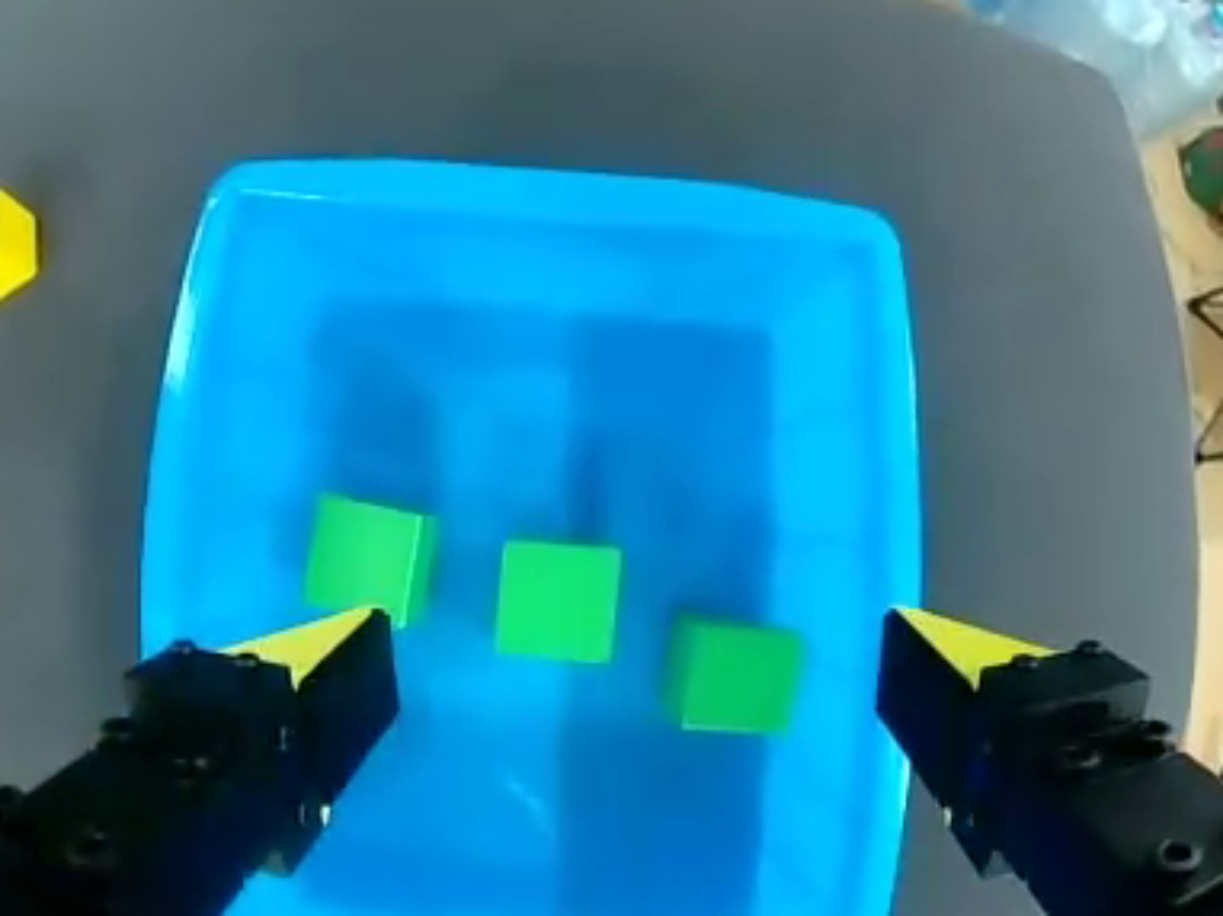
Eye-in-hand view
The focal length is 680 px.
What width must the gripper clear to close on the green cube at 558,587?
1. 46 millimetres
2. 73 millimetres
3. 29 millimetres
3. 29 millimetres
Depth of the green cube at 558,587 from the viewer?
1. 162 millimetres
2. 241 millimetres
1. 162 millimetres
